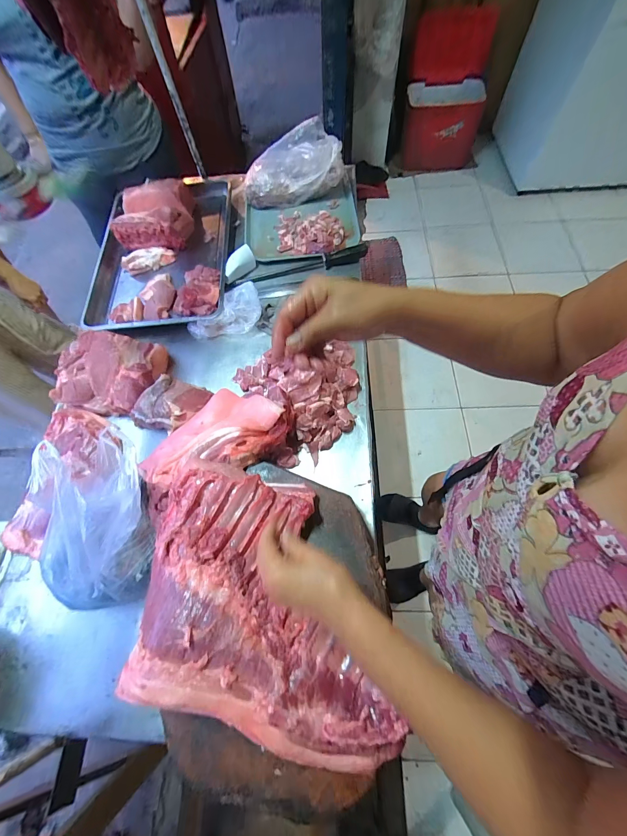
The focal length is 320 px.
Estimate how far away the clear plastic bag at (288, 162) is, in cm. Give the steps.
Opposite edges: (249, 205), (338, 138)
Physical size: about 34.1 cm
Apparent size = sqrt((338 - 249)^2 + (205 - 138)^2) = 111 px
Distance = focal length * physical size / apparent size = 320 * 34.1 / 111 = 98.3 cm
